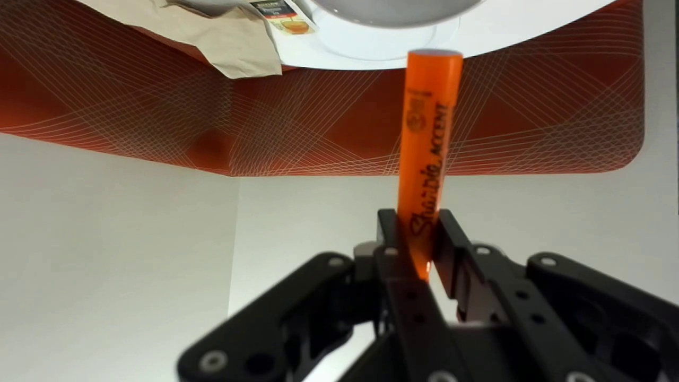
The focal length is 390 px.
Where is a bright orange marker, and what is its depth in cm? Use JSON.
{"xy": [435, 65], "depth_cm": 12.7}
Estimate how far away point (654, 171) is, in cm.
103.1
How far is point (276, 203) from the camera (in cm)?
166.2
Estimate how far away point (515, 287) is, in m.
0.100
